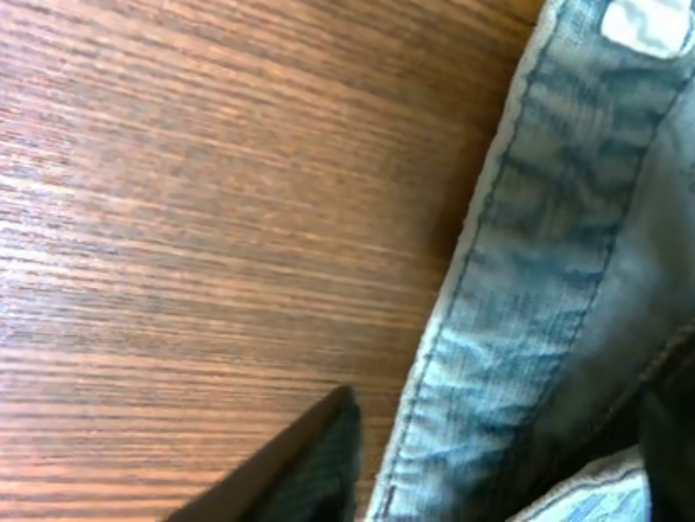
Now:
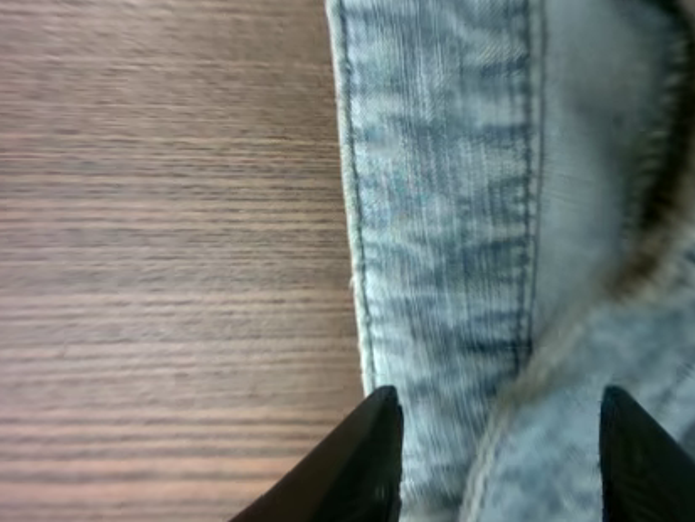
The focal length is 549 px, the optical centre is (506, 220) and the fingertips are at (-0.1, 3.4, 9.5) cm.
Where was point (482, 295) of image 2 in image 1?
[515, 392]
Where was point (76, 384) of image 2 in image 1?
[85, 443]
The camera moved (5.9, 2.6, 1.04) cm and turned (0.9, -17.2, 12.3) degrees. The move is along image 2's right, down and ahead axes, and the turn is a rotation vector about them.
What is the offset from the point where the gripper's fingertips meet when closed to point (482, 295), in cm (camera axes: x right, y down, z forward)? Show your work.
Same point in image 1: (515, 392)
Lens distortion: small
Without the rotation = (515, 392) rotated by (-0.9, 17.2, -12.3) degrees = (726, 388)
Parallax in x = 726 − 482 = 244 px
Pixels from centre = 726 − 506 = 220 px
Depth = (focal length × move right − pixels from centre × move ahead) ÷ parallax = (549 × 5.9 − 220 × 1.04) ÷ 244 = (3239.1 − 228.8) ÷ 244 = 3010.3 ÷ 244 = 12.3 cm
Right of the camera = (x − centre x) × depth ÷ focal length = (482 − 506) × 12.3 ÷ 549 = -0.5 cm
Down from the camera = (y − centre y) × depth ÷ focal length = (295 − 220) × 12.3 ÷ 549 = 1.7 cm
From the fingertips = (right, down, depth) − fingertips = (-0.5, 1.7, 12.3) − (-0.1, 3.4, 9.5) = (-0.4, -1.7, 2.8) cm
Between the fingers? no
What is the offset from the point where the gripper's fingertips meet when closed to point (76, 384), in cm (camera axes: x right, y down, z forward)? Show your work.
Same point in image 1: (85, 443)
Lens distortion: small
Without the rotation = (85, 443) rotated by (-0.9, 17.2, -12.3) degrees = (347, 477)
Parallax in x = 347 − 76 = 271 px
Pixels from centre = 347 − 506 = -159 px
Depth = (focal length × move right − pixels from centre × move ahead) ÷ parallax = (549 × 5.9 − (-159) × 1.04) ÷ 271 = (3239.1 − (-165.36)) ÷ 271 = 3404.46 ÷ 271 = 12.6 cm
Right of the camera ≈ -10.1 cm
Down from the camera ≈ 3.8 cm
From the fingertips = (right, down, depth) − fingertips = (-10.1, 3.8, 12.6) − (-0.1, 3.4, 9.5) = (-10.0, 0.4, 3.1) cm
Between the fingers? no
